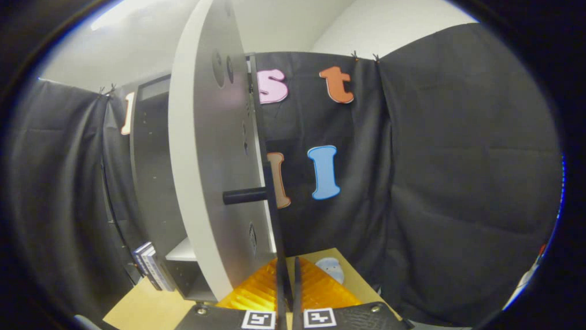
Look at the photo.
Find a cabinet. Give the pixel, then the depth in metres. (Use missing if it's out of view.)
(x=153, y=167), 0.500 m
